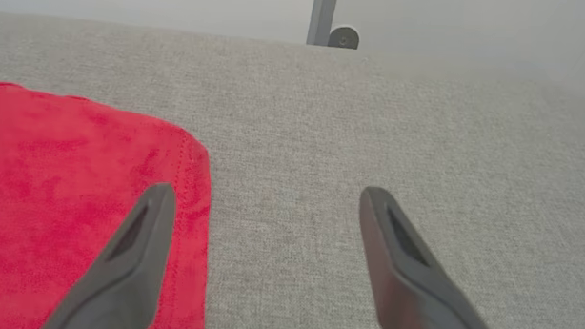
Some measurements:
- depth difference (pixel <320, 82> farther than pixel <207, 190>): 9.8 cm
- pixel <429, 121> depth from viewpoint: 31.1 cm
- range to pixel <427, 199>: 25.7 cm
